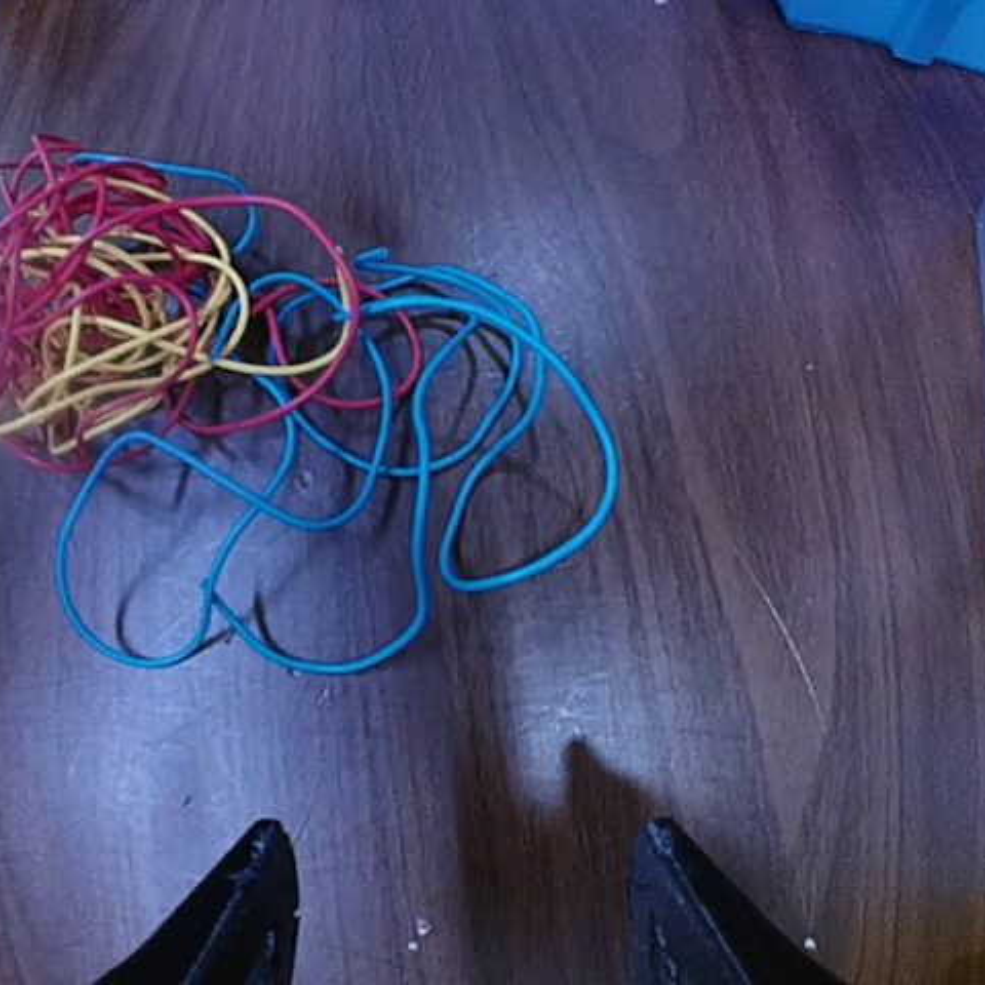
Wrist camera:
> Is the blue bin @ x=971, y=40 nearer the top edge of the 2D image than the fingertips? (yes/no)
yes
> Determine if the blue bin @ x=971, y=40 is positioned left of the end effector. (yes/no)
no
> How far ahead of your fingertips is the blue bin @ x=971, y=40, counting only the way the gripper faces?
153 mm
